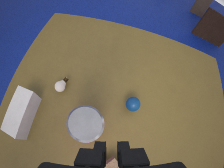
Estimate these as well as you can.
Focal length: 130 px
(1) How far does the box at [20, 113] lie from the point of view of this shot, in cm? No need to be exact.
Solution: About 25 cm.
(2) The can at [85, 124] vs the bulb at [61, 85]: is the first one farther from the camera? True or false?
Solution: False.
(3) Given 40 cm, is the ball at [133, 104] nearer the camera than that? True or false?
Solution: True.
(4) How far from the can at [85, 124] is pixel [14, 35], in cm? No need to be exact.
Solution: About 166 cm.
